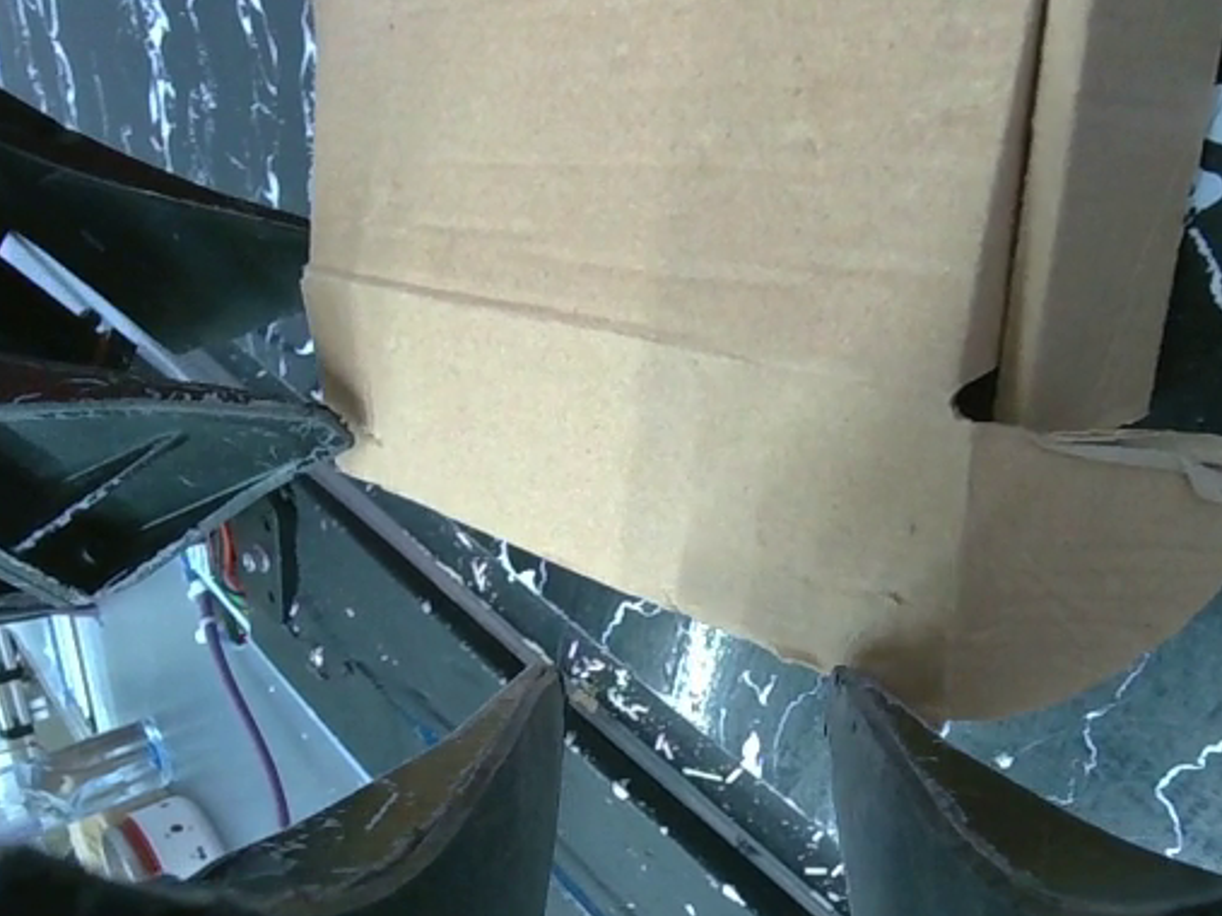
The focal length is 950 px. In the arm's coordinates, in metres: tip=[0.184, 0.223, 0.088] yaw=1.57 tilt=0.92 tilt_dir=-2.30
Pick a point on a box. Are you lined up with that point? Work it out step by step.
Box: at (671, 254)
Where the gripper would land if lowered vertically: (769, 659)
Gap right in the picture: about -0.017 m
Gap up in the picture: about 0.066 m
Picture right, in the arm's axes = (cos(yaw), sin(yaw)) = (cos(1.57), sin(1.57)) = (0.001, 1.000)
Picture up, in the arm's axes = (-sin(yaw), cos(yaw)) = (-1.000, 0.001)
Move = gap right * picture right + gap up * picture up = -0.017 * (0.001, 1.000) + 0.066 * (-1.000, 0.001) = (-0.066, -0.017) m
Goal = tip + move = (0.184, 0.223) + (-0.066, -0.017) = (0.118, 0.206) m
Distance to move = sqrt((-0.066)^2 + (-0.017)^2) = 0.068 m
Lined up (within 0.02 m)? 0.068 >= 0.02, so no
